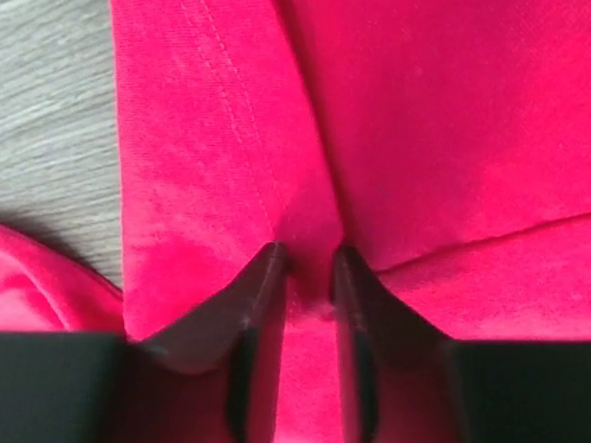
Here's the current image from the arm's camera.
Q1. Does point (540, 57) appear deeper in the image than point (286, 205)?
A1. No.

Q2. How far away does point (29, 218) sit from the point where this was shot? Report lengths in millimeters. Roughly is fine. Digits only.
A2. 203

Q3. the depth at point (219, 243)? Report lengths in millimeters. Roughly is fine. Digits only.
A3. 157

Q4. Work out how far point (361, 216) is from the camera's viewpoint. Report lengths in millimeters. Roughly is fine. Digits only.
A4. 137

Q5. distance from camera to point (296, 234)? Report lengths in millimeters. Roughly is fine. Digits only.
A5. 144

Q6. Say whether point (491, 250) is located less than 69 millimeters from the camera that shot this.
A6. No.

